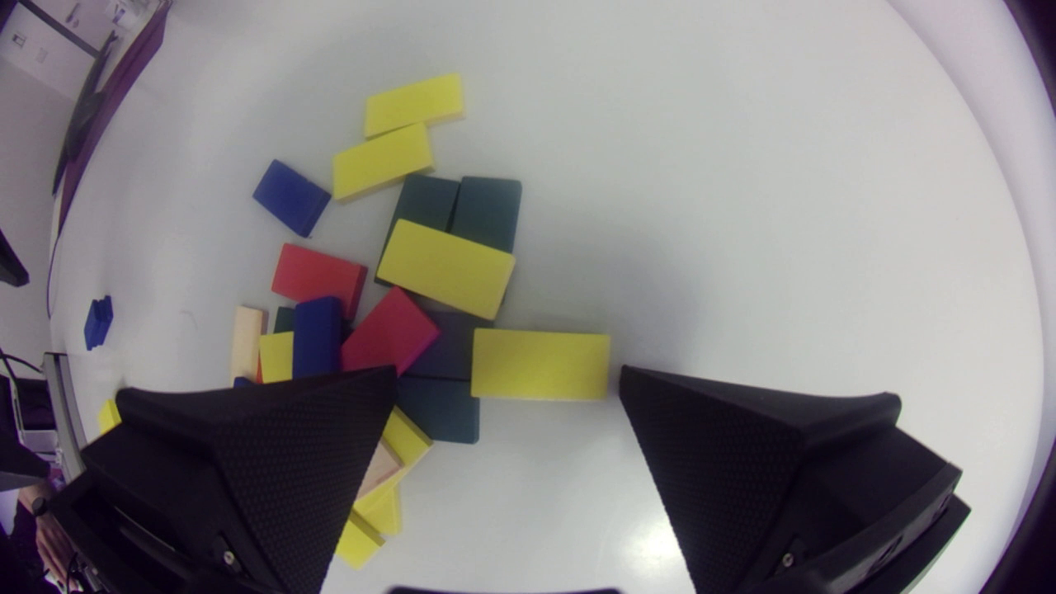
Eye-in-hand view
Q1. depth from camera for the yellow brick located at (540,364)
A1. Estimated at 11 cm.

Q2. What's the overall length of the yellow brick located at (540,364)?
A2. 4 cm, roughly.

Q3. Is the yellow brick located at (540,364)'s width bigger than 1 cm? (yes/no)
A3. Yes.

